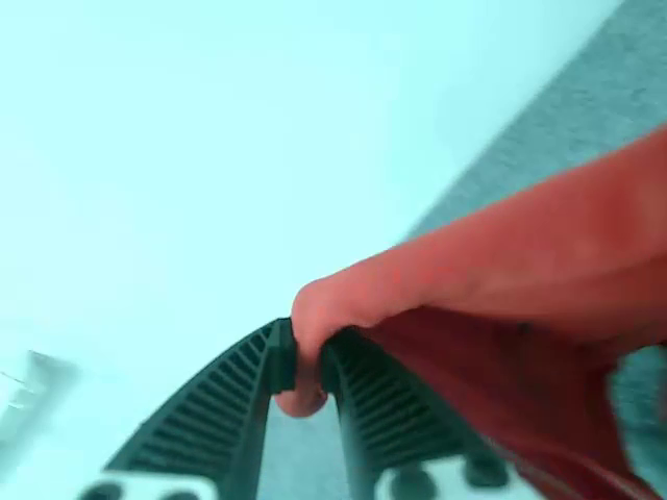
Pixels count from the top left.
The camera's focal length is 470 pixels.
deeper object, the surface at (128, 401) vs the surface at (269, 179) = surface at (128, 401)
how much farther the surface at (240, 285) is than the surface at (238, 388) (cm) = 44.3
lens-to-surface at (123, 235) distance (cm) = 47.9
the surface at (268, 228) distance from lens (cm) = 51.7
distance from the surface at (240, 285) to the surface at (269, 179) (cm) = 13.4
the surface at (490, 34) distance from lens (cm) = 48.0
